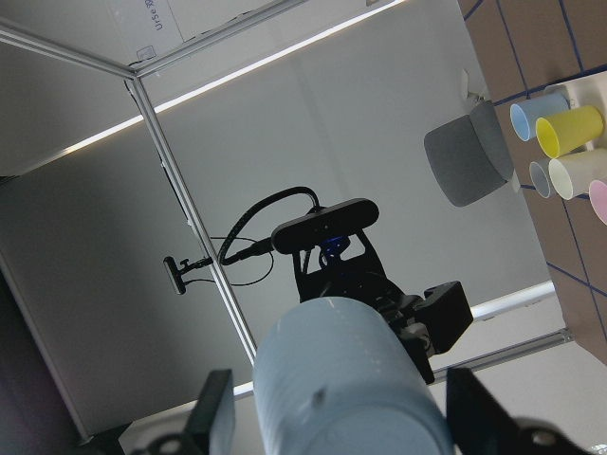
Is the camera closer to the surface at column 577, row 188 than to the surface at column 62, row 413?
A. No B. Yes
B. Yes
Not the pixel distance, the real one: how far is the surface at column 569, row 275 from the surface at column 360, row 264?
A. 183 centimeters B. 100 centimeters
B. 100 centimeters
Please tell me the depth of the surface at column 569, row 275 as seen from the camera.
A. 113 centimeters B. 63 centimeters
A. 113 centimeters
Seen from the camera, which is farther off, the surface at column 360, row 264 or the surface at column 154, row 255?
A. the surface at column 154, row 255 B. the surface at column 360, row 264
A. the surface at column 154, row 255
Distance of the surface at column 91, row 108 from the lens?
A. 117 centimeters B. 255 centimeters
B. 255 centimeters
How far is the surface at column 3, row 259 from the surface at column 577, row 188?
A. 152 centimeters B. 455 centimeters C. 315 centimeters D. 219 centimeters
C. 315 centimeters
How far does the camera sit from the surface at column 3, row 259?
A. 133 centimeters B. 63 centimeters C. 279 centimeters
C. 279 centimeters
